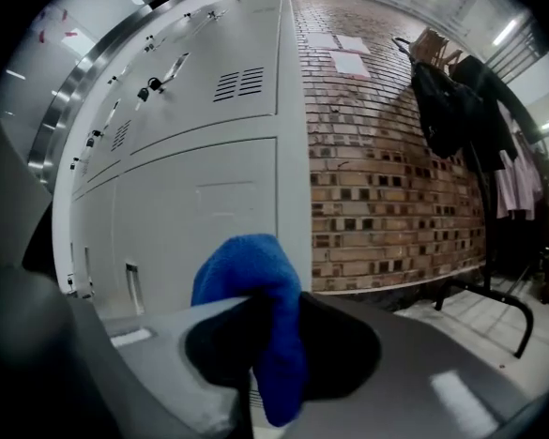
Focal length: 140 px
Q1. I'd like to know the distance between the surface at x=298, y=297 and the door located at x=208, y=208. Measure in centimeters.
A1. 11.6 cm

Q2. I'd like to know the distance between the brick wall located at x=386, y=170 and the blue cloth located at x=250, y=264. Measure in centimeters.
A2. 68.5 cm

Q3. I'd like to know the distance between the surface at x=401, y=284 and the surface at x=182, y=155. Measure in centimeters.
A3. 80.8 cm

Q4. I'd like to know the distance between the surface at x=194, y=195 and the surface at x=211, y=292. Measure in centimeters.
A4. 10.3 cm

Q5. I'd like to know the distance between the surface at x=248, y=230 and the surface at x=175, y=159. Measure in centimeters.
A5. 13.2 cm

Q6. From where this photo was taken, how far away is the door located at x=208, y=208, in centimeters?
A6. 13.7 cm

